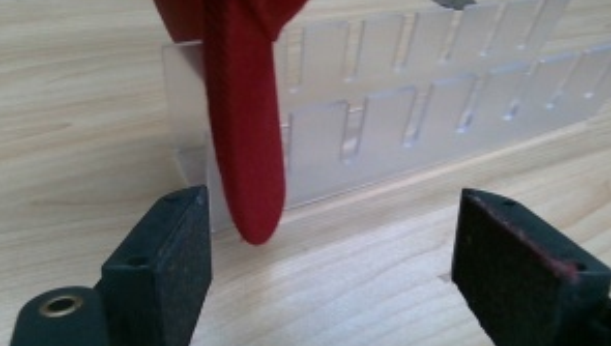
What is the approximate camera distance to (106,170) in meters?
0.241

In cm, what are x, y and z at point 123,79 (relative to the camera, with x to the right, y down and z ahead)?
(-12.3, -6.2, 30.0)

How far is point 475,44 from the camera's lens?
320 millimetres

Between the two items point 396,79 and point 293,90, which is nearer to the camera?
point 293,90

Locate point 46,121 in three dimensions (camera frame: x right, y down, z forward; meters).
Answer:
(-0.154, -0.031, 0.262)

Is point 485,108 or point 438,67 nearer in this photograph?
point 485,108

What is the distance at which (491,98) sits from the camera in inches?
10.00

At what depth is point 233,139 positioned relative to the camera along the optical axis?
141 mm

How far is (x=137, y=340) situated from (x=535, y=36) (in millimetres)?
367

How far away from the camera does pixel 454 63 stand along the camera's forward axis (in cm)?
32.3

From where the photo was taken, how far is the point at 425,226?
0.802 ft

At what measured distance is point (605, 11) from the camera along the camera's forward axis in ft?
1.619

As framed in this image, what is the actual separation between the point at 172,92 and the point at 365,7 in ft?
0.847

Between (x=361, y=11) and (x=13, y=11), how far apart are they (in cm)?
28.8

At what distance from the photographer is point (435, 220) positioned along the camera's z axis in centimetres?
24.9

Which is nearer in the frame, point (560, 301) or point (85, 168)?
point (560, 301)
